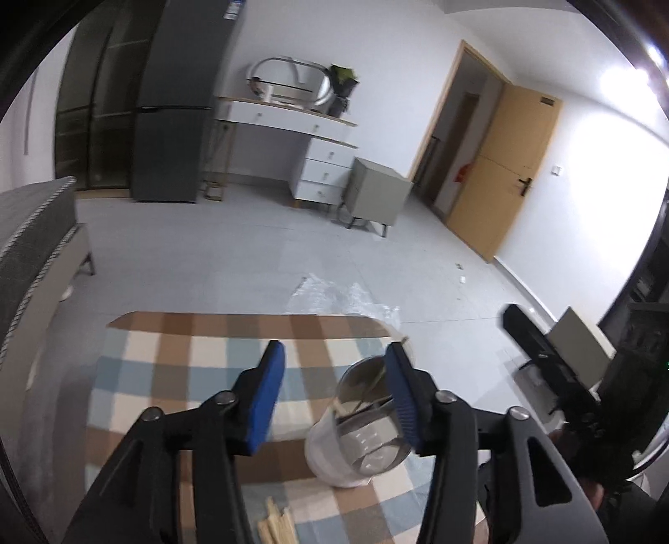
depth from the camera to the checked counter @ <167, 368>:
0.35 metres.
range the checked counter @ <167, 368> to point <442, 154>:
4.40 metres.
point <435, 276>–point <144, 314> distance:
1.72 metres.
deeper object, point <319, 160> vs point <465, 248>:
Point <465, 248>.
